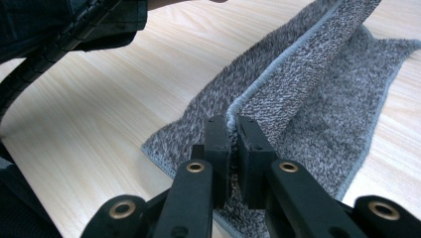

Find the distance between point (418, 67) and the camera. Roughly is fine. 0.23 m
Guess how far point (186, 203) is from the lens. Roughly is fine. 0.06 m
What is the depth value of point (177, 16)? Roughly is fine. 0.31 m
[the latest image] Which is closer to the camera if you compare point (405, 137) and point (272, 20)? point (405, 137)
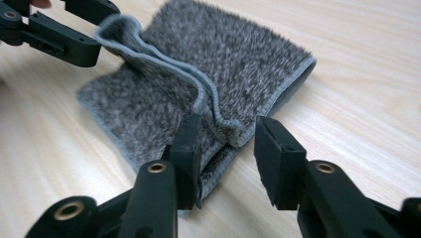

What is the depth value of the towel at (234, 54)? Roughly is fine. 0.17 m
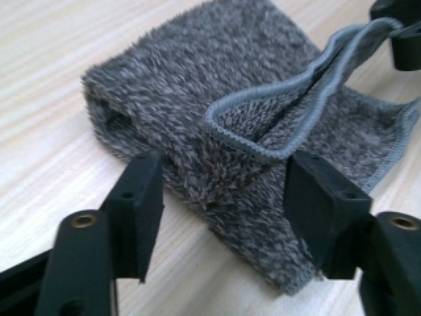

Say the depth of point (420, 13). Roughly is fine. 0.16 m
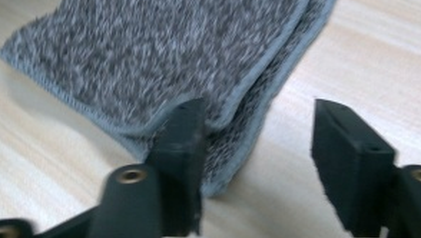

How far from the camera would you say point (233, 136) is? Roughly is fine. 0.14 m
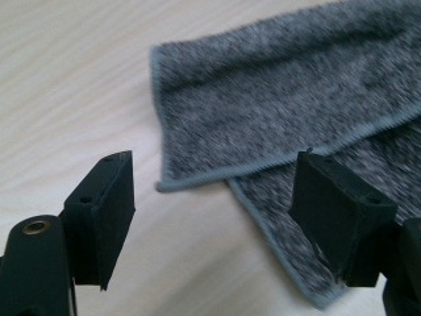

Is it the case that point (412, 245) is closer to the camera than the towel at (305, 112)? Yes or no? yes
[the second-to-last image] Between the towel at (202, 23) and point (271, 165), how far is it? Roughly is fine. 0.09 m
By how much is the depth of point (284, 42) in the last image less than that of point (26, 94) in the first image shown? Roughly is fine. 0.06 m
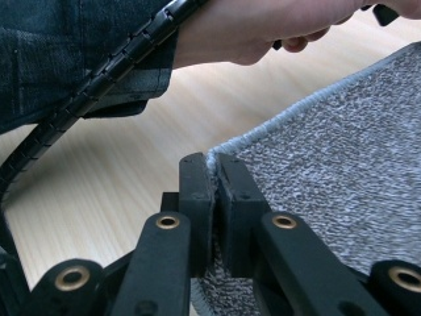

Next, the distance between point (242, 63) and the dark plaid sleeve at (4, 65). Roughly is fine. 0.13 m
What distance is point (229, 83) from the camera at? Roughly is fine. 0.26 m
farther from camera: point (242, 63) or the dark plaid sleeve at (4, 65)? point (242, 63)
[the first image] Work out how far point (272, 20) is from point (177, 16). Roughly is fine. 0.13 m
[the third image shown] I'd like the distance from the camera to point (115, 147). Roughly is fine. 0.15 m
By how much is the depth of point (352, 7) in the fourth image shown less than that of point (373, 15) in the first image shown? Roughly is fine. 0.12 m
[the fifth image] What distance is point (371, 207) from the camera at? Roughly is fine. 0.07 m
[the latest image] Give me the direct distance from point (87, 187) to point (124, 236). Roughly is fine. 0.05 m
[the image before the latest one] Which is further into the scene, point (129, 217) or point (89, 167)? point (89, 167)
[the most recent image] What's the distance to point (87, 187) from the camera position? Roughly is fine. 0.19 m
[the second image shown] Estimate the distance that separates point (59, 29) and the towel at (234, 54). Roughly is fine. 0.12 m
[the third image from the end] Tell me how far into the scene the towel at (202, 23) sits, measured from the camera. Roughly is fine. 0.18 m
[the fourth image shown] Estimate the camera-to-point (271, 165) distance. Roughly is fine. 0.14 m
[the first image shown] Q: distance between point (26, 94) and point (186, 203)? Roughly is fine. 0.26 m
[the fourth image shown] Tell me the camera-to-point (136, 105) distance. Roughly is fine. 0.16 m
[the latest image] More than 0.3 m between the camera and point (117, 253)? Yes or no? no
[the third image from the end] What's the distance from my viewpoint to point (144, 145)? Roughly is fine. 0.14 m
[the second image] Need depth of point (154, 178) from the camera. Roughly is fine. 0.06 m
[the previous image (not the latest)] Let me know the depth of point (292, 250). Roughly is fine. 0.15 m
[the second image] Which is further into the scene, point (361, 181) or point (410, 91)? point (410, 91)
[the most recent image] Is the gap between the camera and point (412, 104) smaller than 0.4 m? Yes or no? yes
